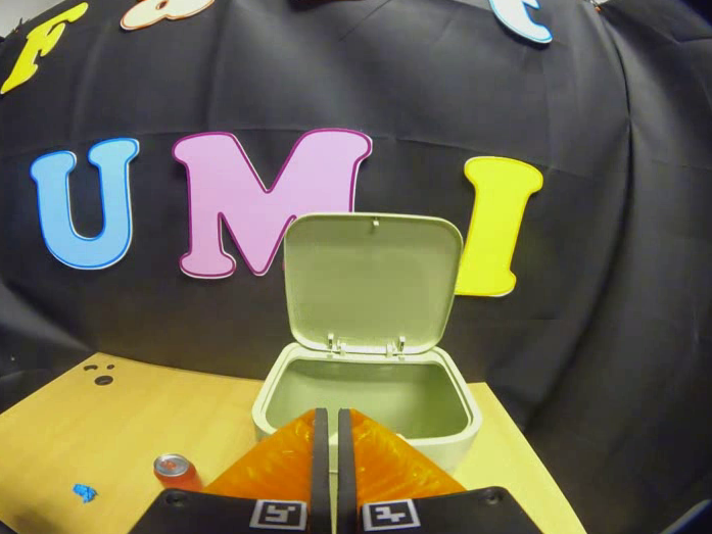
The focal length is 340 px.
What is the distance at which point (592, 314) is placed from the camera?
2.056 ft

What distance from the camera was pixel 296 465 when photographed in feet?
0.308

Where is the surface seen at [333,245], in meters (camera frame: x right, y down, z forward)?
(-0.025, -0.027, 0.366)

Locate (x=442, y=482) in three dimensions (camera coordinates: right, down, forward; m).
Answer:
(0.030, 0.079, 0.082)

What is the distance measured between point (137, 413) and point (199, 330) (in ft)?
0.906

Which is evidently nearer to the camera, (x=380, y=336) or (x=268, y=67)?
(x=380, y=336)

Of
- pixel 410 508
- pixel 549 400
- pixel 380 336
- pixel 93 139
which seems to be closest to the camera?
pixel 410 508

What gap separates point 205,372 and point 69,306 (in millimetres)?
429

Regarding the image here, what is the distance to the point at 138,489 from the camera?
1.068 ft

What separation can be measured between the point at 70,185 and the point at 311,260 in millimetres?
567

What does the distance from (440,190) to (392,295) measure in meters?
0.263

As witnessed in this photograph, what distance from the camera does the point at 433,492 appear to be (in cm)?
7.6

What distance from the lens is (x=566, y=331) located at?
0.658 meters

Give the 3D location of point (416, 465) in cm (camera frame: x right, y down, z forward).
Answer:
(2.3, 7.9, 9.4)

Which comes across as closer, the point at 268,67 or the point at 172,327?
the point at 268,67

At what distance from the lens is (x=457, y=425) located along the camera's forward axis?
0.271 meters

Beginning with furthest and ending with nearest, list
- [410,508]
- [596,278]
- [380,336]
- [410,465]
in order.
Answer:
[596,278] > [380,336] > [410,465] > [410,508]

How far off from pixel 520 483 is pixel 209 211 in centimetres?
78.0

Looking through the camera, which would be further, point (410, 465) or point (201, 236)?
point (201, 236)

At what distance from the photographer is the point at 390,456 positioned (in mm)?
101

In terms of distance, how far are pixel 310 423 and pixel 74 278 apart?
780mm

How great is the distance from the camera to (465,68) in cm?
46.2

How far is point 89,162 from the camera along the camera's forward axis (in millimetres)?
456
